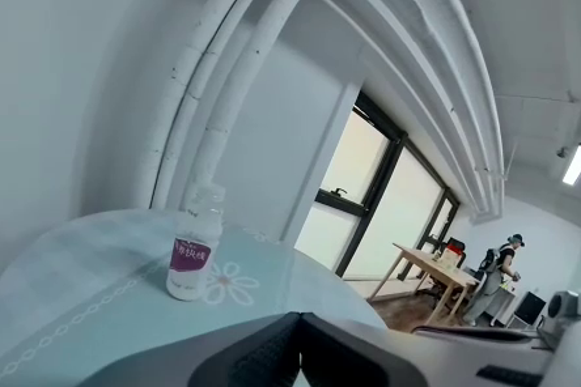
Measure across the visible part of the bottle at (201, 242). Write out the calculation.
Actual span ≈ 6.2 cm
Opposite edges: (176, 236), (217, 246)
Apparent span = √((217 - 176)² + (246 - 236)²) = 42 px
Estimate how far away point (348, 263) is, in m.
1.969
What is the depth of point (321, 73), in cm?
87.4
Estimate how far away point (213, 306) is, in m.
0.309
